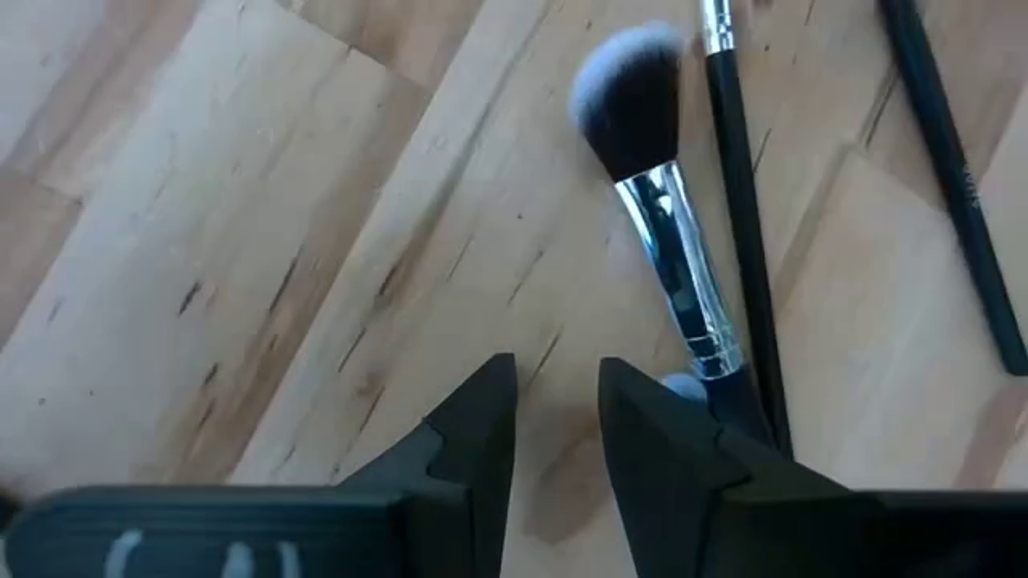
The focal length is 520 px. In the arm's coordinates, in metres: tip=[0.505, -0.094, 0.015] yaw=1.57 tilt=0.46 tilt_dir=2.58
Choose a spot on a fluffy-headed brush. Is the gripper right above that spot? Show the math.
Fluffy-headed brush: pixel (652, 177)
Spot straight below the gripper: (566, 385)
Offset right in the picture ≈ 0.010 m
Offset up in the picture ≈ 0.039 m
Picture right, in the arm's axes = (cos(yaw), sin(yaw)) = (cos(1.57), sin(1.57)) = (0.001, 1.000)
Picture up, in the arm's axes = (-sin(yaw), cos(yaw)) = (-1.000, 0.001)
Move = offset right * picture right + offset up * picture up = 0.010 * (0.001, 1.000) + 0.039 * (-1.000, 0.001) = (-0.039, 0.010) m
Goal = tip + move = (0.505, -0.094) + (-0.039, 0.010) = (0.466, -0.084) m
Distance to move = sqrt((-0.039)^2 + 0.010^2) = 0.040 m
Lined up (within 0.02 m)? 0.040 >= 0.02, so no
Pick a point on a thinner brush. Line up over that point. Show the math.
Thinner brush: pixel (739, 241)
Spot straight below the gripper: (566, 385)
Offset right in the picture ≈ 0.029 m
Offset up in the picture ≈ 0.028 m
Picture right, in the arm's axes = (cos(yaw), sin(yaw)) = (cos(1.57), sin(1.57)) = (0.001, 1.000)
Picture up, in the arm's axes = (-sin(yaw), cos(yaw)) = (-1.000, 0.001)
Move = offset right * picture right + offset up * picture up = 0.029 * (0.001, 1.000) + 0.028 * (-1.000, 0.001) = (-0.028, 0.029) m
Goal = tip + move = (0.505, -0.094) + (-0.028, 0.029) = (0.477, -0.065) m
Distance to move = sqrt((-0.028)^2 + 0.029^2) = 0.040 m
Already lined up (within 0.02 m)? 0.040 >= 0.02, so no
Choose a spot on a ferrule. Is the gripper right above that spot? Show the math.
Ferrule: pixel (705, 347)
Spot straight below the gripper: (566, 385)
Offset right in the picture ≈ 0.022 m
Offset up in the picture ≈ 0.008 m
Picture right, in the arm's axes = (cos(yaw), sin(yaw)) = (cos(1.57), sin(1.57)) = (0.001, 1.000)
Picture up, in the arm's axes = (-sin(yaw), cos(yaw)) = (-1.000, 0.001)
Move = offset right * picture right + offset up * picture up = 0.022 * (0.001, 1.000) + 0.008 * (-1.000, 0.001) = (-0.008, 0.022) m
Goal = tip + move = (0.505, -0.094) + (-0.008, 0.022) = (0.497, -0.072) m
Distance to move = sqrt((-0.008)^2 + 0.022^2) = 0.023 m
Lined up (within 0.02 m)? 0.023 >= 0.02, so no
